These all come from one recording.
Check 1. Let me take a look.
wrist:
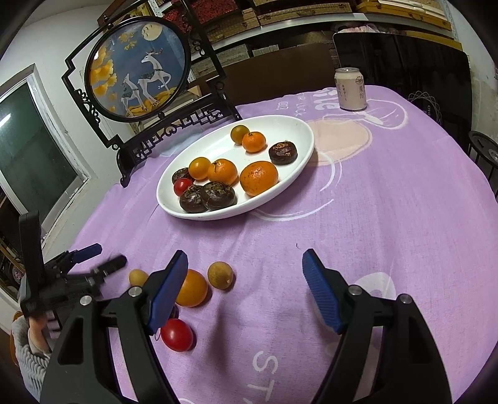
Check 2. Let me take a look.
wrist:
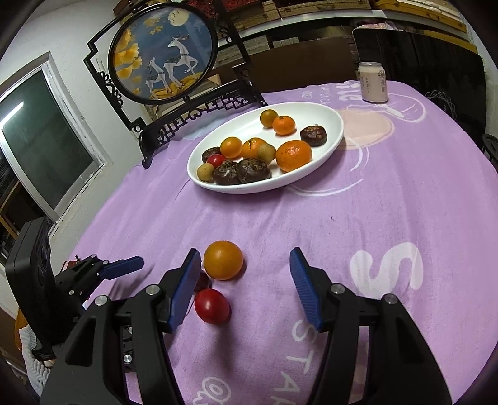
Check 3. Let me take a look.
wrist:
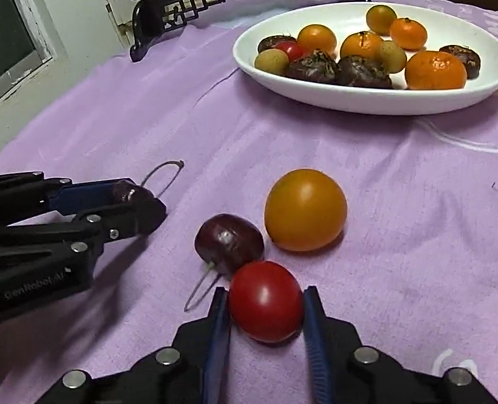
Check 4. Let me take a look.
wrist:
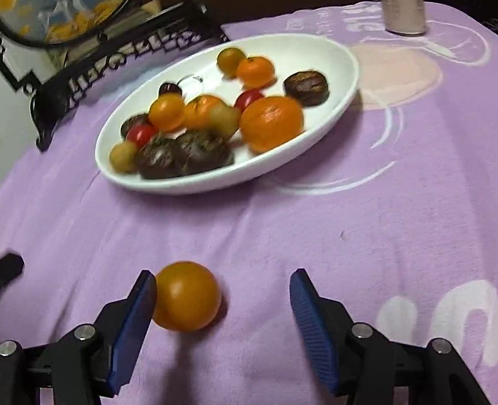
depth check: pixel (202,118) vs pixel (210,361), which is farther Pixel (202,118).
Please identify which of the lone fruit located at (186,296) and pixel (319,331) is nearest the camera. Pixel (319,331).
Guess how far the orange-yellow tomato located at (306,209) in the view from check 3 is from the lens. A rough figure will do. About 13cm.
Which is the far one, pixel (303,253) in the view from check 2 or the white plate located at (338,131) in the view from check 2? The white plate located at (338,131) in the view from check 2.
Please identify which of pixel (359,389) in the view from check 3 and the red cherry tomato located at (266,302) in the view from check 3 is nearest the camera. Pixel (359,389) in the view from check 3.
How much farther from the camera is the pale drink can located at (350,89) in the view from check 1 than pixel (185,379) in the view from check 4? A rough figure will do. 17cm.
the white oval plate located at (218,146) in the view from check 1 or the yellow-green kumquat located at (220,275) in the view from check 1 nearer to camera The yellow-green kumquat.
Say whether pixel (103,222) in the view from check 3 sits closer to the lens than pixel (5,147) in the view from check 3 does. Yes.
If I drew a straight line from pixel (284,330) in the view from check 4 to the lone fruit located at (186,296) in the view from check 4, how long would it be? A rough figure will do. About 5cm.
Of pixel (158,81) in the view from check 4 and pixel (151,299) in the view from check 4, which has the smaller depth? Pixel (151,299) in the view from check 4.
